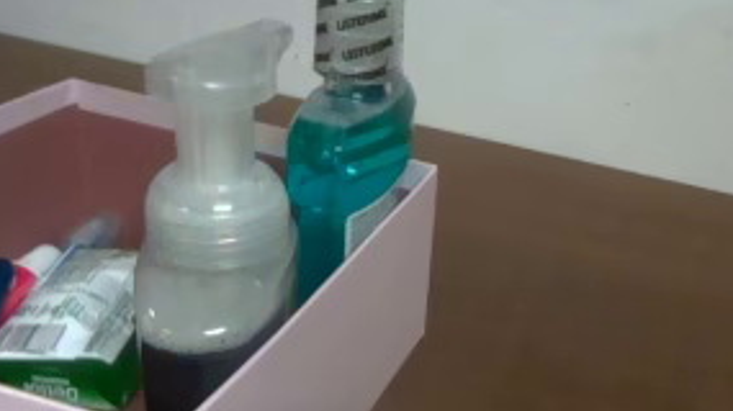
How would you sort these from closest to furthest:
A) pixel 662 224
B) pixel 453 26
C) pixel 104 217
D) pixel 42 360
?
1. pixel 42 360
2. pixel 104 217
3. pixel 662 224
4. pixel 453 26

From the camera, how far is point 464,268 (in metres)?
0.475

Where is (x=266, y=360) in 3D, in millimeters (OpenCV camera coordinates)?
(-28, 47, 260)

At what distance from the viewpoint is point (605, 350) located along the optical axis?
40.7 centimetres

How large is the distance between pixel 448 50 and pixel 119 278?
0.323m

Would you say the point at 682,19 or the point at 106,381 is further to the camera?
the point at 682,19

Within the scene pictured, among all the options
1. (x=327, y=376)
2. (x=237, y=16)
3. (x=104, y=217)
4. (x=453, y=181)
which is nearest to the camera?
(x=327, y=376)

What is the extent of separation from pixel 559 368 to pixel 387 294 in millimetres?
104

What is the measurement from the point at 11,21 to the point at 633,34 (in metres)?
0.530

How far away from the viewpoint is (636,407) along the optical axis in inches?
14.54

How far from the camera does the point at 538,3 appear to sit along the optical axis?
1.916 feet

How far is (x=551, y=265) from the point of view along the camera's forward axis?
1.577 ft

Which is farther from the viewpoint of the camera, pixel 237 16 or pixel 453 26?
pixel 237 16

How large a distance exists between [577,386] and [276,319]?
174 millimetres

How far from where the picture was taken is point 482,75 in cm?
62.6

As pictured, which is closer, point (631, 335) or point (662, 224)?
point (631, 335)

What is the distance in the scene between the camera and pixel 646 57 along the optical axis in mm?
566

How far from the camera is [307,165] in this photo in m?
0.311

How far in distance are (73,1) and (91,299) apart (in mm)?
442

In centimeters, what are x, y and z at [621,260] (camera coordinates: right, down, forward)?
(15.4, 3.3, 48.6)

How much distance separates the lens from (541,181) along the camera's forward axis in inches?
22.92

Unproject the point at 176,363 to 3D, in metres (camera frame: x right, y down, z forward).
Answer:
(-0.053, 0.046, 0.257)

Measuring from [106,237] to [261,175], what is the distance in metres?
0.214
